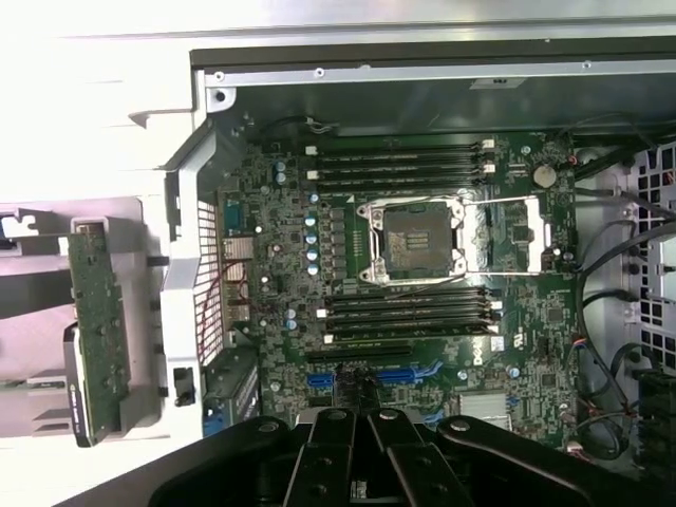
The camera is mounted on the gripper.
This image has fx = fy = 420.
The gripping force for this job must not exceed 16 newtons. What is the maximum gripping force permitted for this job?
The maximum permitted gripping force is 16 newtons.
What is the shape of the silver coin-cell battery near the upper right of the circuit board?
The battery is round.
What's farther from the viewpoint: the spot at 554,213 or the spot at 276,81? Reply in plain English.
The spot at 554,213.
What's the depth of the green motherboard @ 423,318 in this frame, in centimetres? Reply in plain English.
About 36.0 cm.
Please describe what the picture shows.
The picture shows an overhead view of an open computer chassis containing a green circuit board with an open processor socket, memory slots and cables, with a black gripper at the bottom edge and a separate circuit card resting in a tray on the left.
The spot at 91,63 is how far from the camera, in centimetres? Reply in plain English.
Somewhere near 36.6 cm.
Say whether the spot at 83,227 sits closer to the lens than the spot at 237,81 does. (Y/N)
N.
